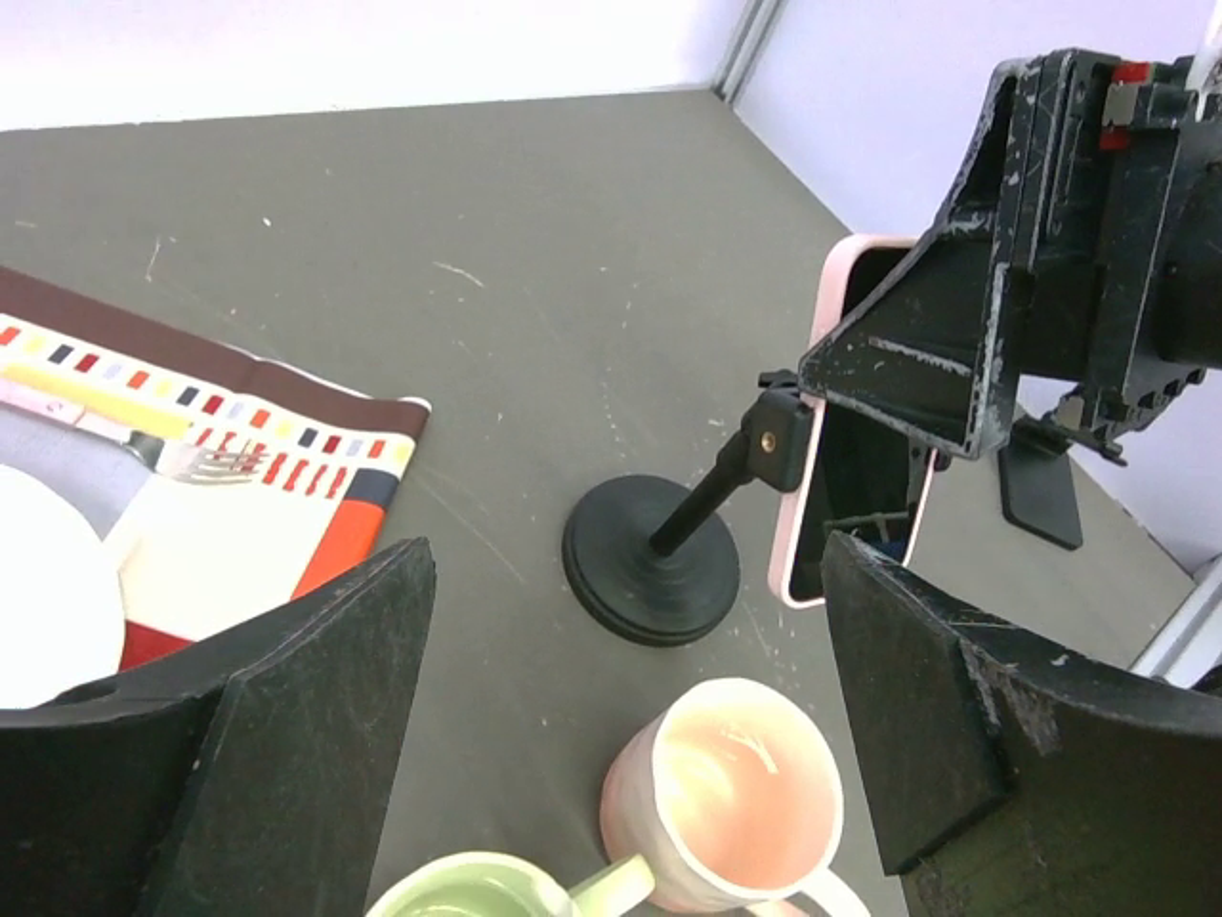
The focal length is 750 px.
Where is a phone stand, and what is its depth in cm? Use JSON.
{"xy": [646, 549], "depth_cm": 45.1}
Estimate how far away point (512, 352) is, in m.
0.524
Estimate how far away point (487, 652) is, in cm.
39.6
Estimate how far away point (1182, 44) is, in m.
0.576
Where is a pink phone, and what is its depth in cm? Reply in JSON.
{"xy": [867, 476], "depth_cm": 29.8}
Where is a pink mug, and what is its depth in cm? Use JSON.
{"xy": [722, 791], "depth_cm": 37.8}
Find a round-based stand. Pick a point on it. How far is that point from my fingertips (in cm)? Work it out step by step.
Where the fingertips would meet: pixel (625, 556), depth ≈ 14.9 cm
Round-based stand: pixel (655, 600), depth ≈ 43.4 cm
Forward = object depth - fingertip depth = 43.4 - 14.9 = 28.5 cm
Right of the fingertips ≈ 1.9 cm
Down from the fingertips ≈ 6.3 cm
Straight-line distance = √(forward² + right² + down²) = √(28.5² + 1.9² + 6.3²) = 29.2 cm
